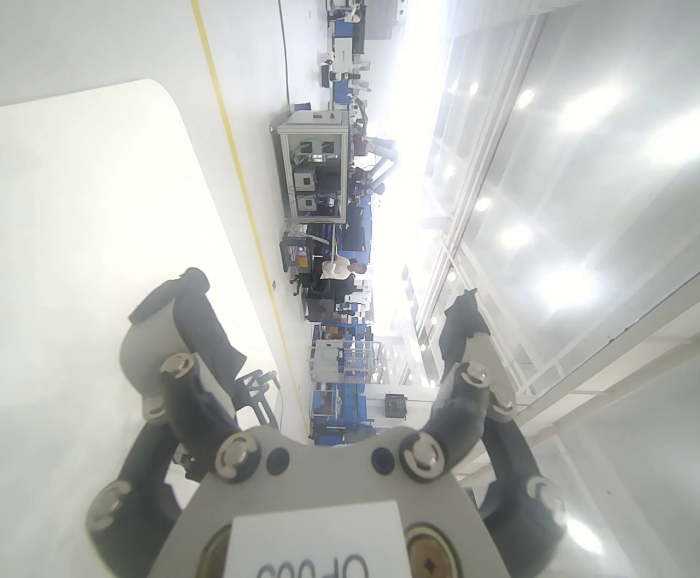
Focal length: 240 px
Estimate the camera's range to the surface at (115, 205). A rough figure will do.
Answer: 28 centimetres, roughly.
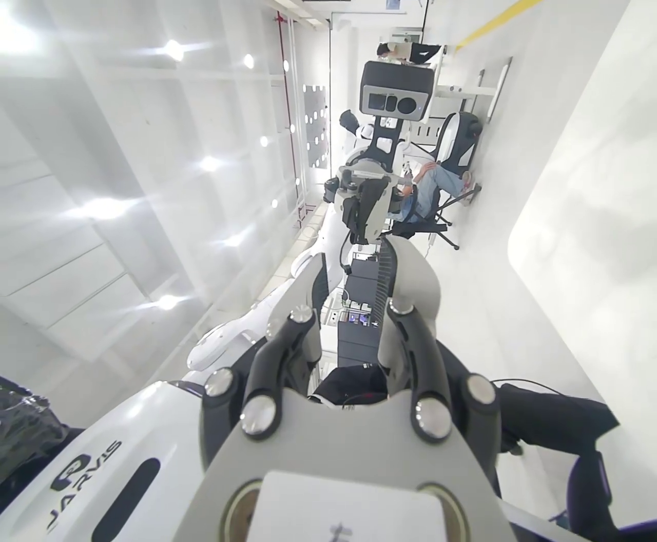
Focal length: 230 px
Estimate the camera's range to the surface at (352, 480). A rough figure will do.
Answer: 5 centimetres, roughly.
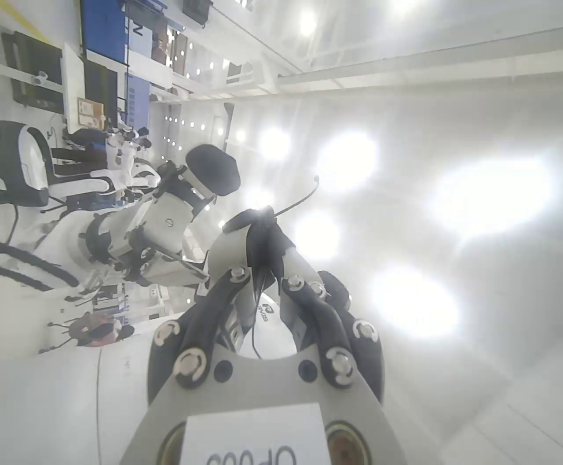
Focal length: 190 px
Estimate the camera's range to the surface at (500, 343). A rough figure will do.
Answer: 151 centimetres, roughly.
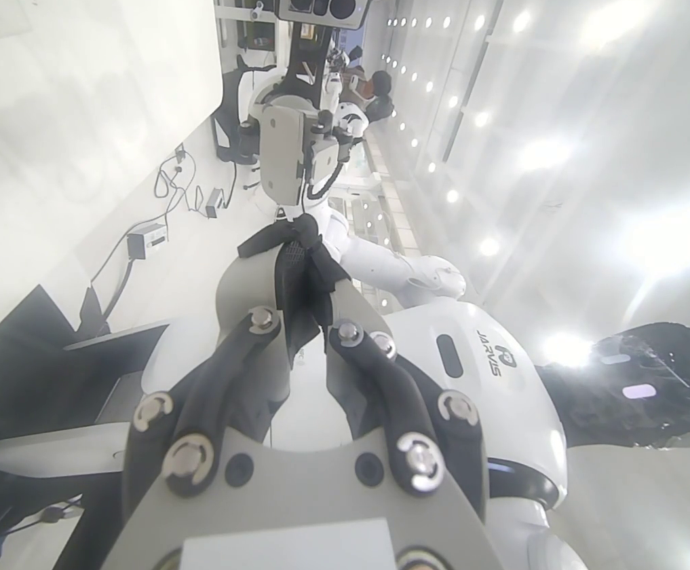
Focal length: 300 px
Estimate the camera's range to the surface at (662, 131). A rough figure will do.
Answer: 324 centimetres, roughly.
